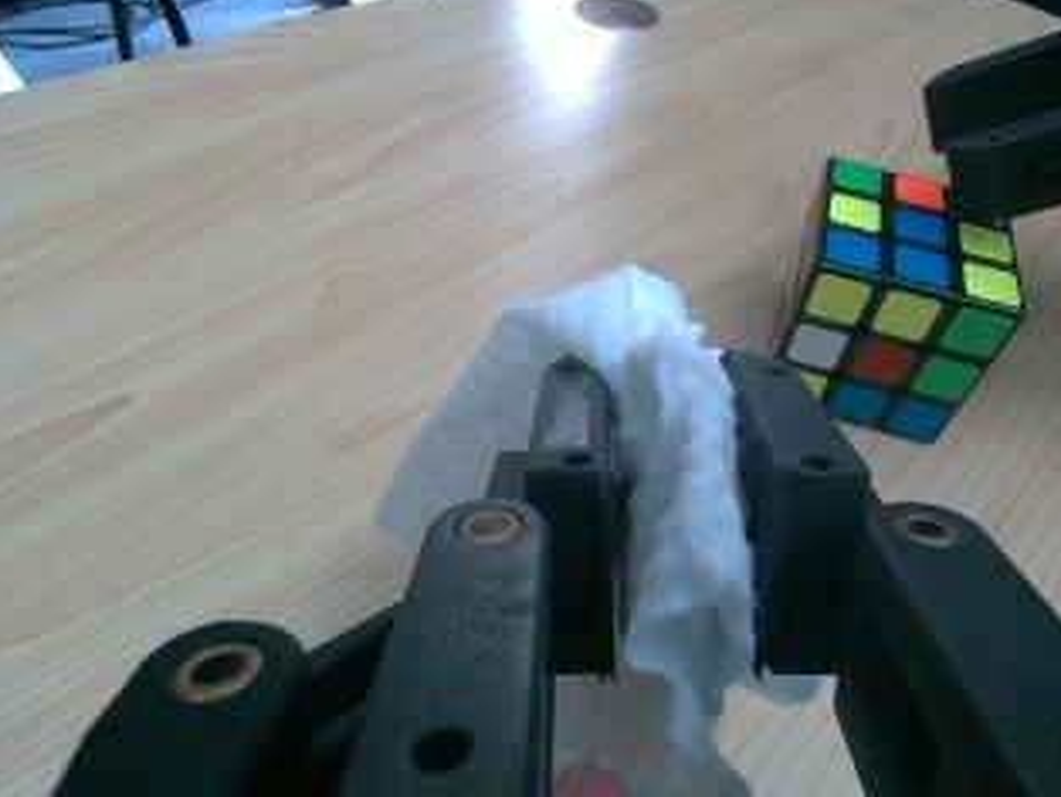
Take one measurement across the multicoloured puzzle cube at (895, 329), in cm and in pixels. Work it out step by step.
Actual size ≈ 7.5 cm
Opposite edges: (864, 427), (941, 188)
Apparent size = √((941 − 864)² + (427 − 188)²) = 251 px
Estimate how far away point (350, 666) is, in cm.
6.4
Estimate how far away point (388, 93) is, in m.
0.34
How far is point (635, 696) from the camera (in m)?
0.09
